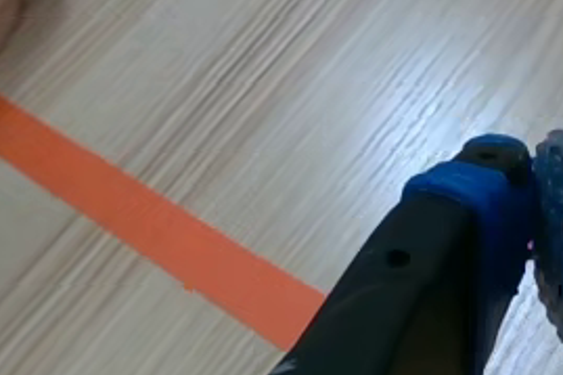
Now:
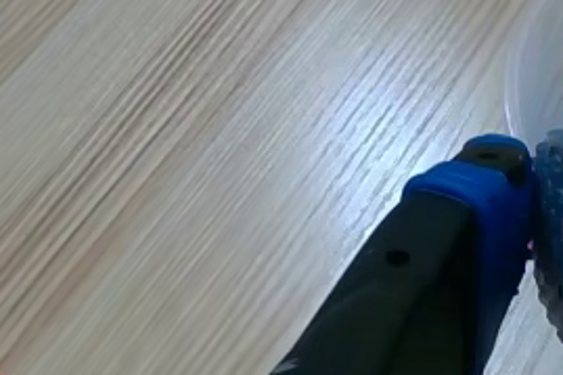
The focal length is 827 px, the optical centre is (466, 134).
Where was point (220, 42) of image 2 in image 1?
out of view
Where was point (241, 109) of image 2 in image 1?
[379, 5]
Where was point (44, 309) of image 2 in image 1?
[218, 158]
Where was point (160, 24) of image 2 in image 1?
out of view
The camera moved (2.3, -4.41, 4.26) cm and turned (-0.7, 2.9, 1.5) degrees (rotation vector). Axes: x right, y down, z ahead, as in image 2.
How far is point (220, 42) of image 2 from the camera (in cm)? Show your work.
Match in image 1: out of view, so can't triangulate
Estimated depth ≈ 28.6 cm
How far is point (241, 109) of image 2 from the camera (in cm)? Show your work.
Match in image 1: (379, 5)
Lens distortion: small
With the camera's turn undone = (379, 5) rotated by (0.7, -2.9, -1.5) degrees = (333, -3)
Parallax in y = -3 - 109 = -112 px
Pixels from centre = -3 - 134 = -137 px
Depth = (focal length · move down - pixels from centre · move ahead) / parallax = (827 · (-4.41) - (-137) · 4.26) / (-112) = (-3647.07 - (-583.62)) / (-112) = -3063.45 / (-112) = 27.4 cm
